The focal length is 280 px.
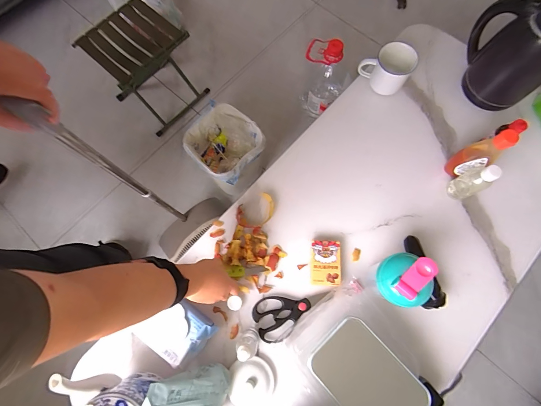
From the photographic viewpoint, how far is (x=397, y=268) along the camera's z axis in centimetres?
49.6

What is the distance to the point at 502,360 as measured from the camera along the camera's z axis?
0.93 meters

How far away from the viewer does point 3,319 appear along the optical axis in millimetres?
211

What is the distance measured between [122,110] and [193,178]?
0.45 meters

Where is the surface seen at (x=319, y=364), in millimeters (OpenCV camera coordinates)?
(105, 344, 600)

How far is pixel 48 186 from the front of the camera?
46.43 inches

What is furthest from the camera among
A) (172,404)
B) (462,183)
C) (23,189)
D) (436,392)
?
(23,189)

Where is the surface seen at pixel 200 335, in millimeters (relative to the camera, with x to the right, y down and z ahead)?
(-134, 253, 540)

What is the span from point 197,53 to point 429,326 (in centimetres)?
129.6

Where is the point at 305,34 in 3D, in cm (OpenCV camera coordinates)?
(15.7, -74.7, 125.3)

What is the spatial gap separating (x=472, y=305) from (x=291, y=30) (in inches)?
48.39

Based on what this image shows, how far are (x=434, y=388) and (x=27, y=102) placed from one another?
2.566 ft

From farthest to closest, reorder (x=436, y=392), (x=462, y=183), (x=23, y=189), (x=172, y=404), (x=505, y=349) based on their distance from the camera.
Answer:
(x=23, y=189) → (x=505, y=349) → (x=462, y=183) → (x=436, y=392) → (x=172, y=404)

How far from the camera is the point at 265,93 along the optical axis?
4.044ft

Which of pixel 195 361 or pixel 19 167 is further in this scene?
pixel 19 167

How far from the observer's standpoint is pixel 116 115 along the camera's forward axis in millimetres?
1195

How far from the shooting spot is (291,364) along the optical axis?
1.882 feet

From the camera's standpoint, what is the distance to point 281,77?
1.23m

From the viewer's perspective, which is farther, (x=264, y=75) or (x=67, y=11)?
(x=67, y=11)

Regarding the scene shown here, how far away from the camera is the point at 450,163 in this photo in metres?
0.67

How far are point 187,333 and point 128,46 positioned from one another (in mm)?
916

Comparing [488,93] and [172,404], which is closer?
[172,404]

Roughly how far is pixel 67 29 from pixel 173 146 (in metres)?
0.97
